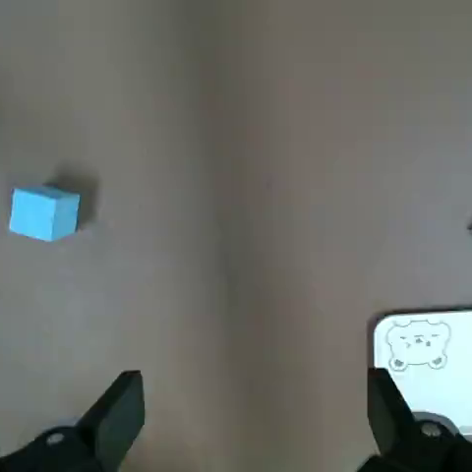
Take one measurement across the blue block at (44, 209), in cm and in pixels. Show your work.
Physical size ~ 7.6 cm
Opposite edges: (41, 239), (47, 186)
Size in pixels = sqrt((47 - 41)**2 + (239 - 186)**2) = 53 px
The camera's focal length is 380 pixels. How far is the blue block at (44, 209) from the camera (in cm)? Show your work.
Distance from the camera = focal length * physical size / size in pixels = 380 * 7.6 / 53 = 54.5 cm
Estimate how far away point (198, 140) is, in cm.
53.4
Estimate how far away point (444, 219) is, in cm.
55.3
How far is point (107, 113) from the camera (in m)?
0.53
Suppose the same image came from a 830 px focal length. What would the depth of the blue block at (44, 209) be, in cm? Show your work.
Distance from the camera = focal length * physical size / size in pixels = 830 * 7.6 / 53 = 119.0 cm
